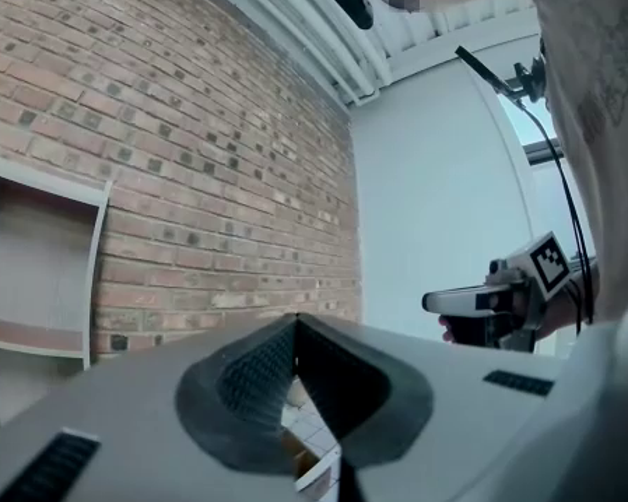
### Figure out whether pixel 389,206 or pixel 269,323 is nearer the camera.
Pixel 269,323

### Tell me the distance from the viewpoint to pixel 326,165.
Approx. 122 centimetres

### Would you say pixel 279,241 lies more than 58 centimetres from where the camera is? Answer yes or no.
Yes

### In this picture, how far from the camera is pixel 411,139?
Approx. 136 centimetres

